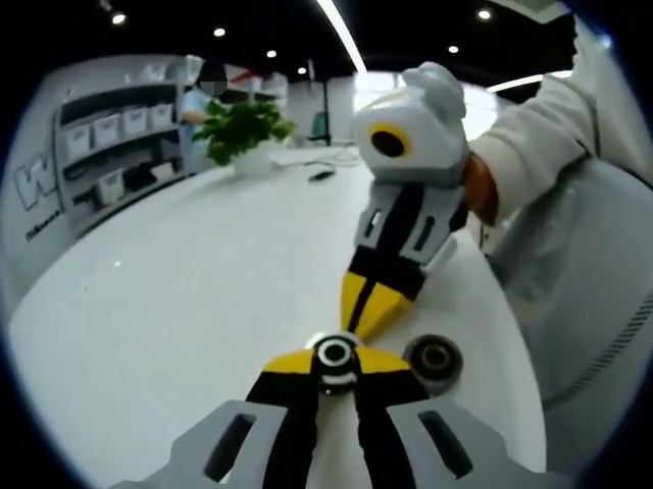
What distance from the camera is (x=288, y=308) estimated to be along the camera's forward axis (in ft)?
0.604

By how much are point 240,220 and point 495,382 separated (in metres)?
0.416

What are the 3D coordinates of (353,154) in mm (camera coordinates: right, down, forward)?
(117, -530, 1108)

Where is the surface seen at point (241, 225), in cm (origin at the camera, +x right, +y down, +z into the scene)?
(-15.5, -4.3, 34.6)

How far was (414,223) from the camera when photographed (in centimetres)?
15.6

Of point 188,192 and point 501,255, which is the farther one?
point 188,192

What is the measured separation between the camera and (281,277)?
0.729 feet

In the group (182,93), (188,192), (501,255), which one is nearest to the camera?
(501,255)

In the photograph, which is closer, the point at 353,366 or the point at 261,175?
the point at 353,366

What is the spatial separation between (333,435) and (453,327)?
0.126 metres

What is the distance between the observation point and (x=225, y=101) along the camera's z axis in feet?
8.409

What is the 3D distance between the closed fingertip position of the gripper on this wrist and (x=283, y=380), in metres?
0.049

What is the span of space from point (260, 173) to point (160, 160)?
2347 mm

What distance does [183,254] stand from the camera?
270 mm

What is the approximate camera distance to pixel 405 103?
10.1 cm

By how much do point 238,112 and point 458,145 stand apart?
0.702 m

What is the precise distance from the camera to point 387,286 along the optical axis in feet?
0.450

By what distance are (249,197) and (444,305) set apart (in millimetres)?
476

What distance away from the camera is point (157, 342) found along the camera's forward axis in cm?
13.7

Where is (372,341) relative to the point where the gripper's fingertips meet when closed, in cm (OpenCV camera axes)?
(2.7, 1.0, 3.5)

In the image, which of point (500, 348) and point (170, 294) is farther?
point (170, 294)

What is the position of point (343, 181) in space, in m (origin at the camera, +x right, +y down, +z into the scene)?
(0.030, -0.188, 0.570)

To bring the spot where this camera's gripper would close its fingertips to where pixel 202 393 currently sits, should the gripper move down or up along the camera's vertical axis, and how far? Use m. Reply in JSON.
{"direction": "down", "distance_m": 0.041}

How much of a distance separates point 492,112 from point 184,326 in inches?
236.85

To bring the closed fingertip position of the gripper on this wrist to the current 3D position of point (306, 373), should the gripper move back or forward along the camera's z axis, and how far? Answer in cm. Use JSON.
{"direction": "back", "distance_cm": 3.6}

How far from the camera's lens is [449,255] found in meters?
0.129

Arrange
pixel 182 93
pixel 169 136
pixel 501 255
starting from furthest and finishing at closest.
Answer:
pixel 169 136 → pixel 182 93 → pixel 501 255
